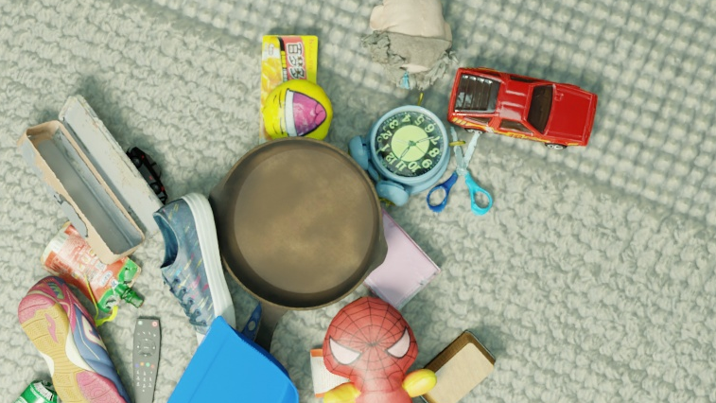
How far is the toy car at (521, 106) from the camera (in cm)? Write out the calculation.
Edges: (450, 93), (593, 121)
True size ~ 19.2 cm
Size in pixels = sqrt((593 - 450)**2 + (121 - 93)**2) = 146 px
Focal length ~ 870 px
Depth = focal length * true size / size in pixels = 870 * 19.2 / 146 = 114.4 cm
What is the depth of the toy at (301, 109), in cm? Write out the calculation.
Edges: (262, 110), (332, 110)
True size ~ 9.3 cm
Size in pixels = 332 - 262 = 70 px
Depth = focal length * true size / size in pixels = 870 * 9.3 / 70 = 115.6 cm
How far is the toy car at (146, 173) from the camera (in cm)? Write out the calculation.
Edges: (129, 148), (167, 202)
True size ~ 9.1 cm
Size in pixels = sqrt((167 - 129)**2 + (202 - 148)**2) = 66 px
Depth = focal length * true size / size in pixels = 870 * 9.1 / 66 = 120.0 cm
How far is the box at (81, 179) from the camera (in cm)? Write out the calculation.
Edges: (40, 123), (134, 251)
True size ~ 21.7 cm
Size in pixels = sqrt((134 - 40)**2 + (251 - 123)**2) = 159 px
Depth = focal length * true size / size in pixels = 870 * 21.7 / 159 = 118.7 cm
